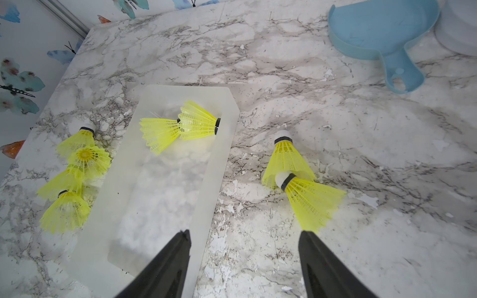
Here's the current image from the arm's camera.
If the pinched shuttlecock at (287, 159) and the neon yellow-green plastic shuttlecock at (65, 216) traded places, would the neon yellow-green plastic shuttlecock at (65, 216) then be on the left or right of the pinched shuttlecock at (287, 159) in the photo?
=> right
Viewing the camera frame through a mirror by mistake, on which side of the gripper would the neon yellow-green plastic shuttlecock at (65, 216) seem to be, left or right?
=> right
If only the gripper can be moved, which way, left or right, should it go in the camera image to line up with the pinched shuttlecock at (287, 159)?
=> right
If a gradient fades the image to black at its bottom edge, which of the neon yellow-green plastic shuttlecock at (65, 216) or the pinched shuttlecock at (287, 159) would be dimmed more?
=> the neon yellow-green plastic shuttlecock
If the photo were read like a map with north at the top, which of the pinched shuttlecock at (287, 159) or the neon yellow-green plastic shuttlecock at (65, 216) would be further north?
=> the pinched shuttlecock
